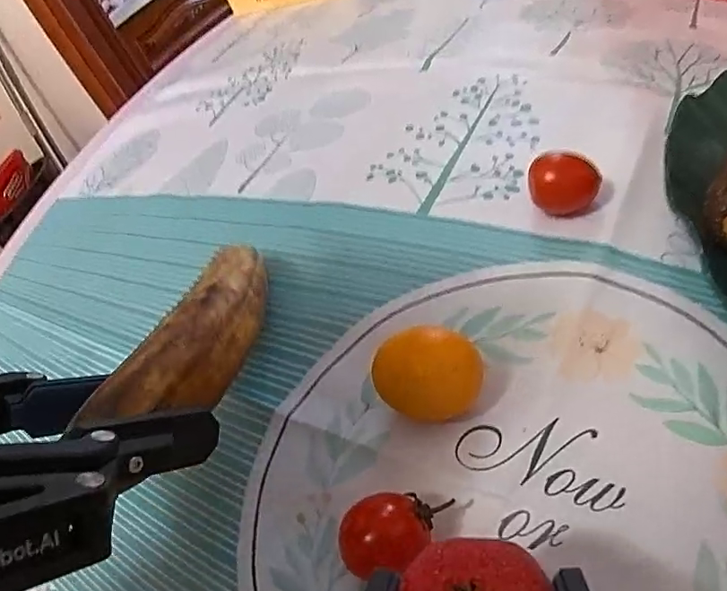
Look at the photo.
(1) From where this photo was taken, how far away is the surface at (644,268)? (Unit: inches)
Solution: 7.6
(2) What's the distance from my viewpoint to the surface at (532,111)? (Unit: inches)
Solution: 11.0
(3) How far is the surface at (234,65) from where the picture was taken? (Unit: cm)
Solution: 48.8
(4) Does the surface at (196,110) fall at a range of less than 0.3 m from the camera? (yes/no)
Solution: no
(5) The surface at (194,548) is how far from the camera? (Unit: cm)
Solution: 18.9
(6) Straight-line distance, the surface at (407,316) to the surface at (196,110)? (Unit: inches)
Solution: 13.0
